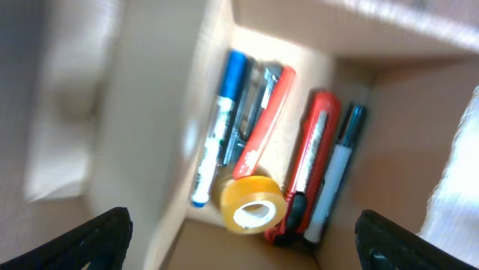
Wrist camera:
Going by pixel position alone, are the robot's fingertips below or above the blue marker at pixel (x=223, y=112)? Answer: In the 2D image, the robot's fingertips are below the blue marker at pixel (x=223, y=112).
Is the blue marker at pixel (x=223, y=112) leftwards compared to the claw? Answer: Yes.
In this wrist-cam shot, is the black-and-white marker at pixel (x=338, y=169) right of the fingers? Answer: Yes.
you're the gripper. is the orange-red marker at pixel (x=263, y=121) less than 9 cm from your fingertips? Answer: No.
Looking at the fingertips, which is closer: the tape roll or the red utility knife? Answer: It's the tape roll.
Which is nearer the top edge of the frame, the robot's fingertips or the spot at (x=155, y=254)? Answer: The robot's fingertips are nearer the top of the frame than the spot at (x=155, y=254).
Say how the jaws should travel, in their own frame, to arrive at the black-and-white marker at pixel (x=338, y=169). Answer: Shift 8.6 cm to the right, 4.8 cm down and 10.7 cm forward.
